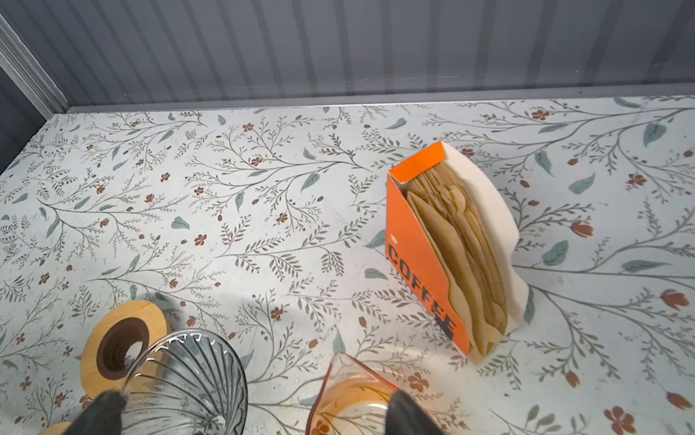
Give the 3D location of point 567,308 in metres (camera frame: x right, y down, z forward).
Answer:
(0.171, 0.068, 0.369)

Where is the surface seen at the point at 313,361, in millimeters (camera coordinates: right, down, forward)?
(-35, 124, 357)

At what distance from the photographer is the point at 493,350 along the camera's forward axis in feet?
1.159

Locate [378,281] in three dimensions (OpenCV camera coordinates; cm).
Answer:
(2.5, 5.9, 39.7)

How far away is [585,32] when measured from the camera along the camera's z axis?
0.486 meters

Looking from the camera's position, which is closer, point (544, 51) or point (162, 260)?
point (162, 260)

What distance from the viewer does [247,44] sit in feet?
1.806

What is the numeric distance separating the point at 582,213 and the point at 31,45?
915mm

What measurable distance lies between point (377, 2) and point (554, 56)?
21.6 cm

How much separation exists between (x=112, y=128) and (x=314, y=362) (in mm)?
554

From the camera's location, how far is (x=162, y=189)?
0.507m

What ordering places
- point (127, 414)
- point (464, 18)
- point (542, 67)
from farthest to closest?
point (542, 67) > point (464, 18) > point (127, 414)

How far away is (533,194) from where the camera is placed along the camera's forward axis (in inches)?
17.09

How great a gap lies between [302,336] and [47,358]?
0.995ft

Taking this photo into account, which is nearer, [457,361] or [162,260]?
[457,361]

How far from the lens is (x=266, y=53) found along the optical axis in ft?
1.830

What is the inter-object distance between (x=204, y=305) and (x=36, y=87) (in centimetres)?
65.5

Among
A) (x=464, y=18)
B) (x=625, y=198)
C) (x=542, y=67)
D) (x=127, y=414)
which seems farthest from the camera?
(x=542, y=67)

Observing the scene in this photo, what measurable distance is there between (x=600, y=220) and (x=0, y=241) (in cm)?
77.4

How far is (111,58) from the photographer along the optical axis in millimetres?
609

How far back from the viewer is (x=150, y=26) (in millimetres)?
546

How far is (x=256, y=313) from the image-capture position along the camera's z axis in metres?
0.389
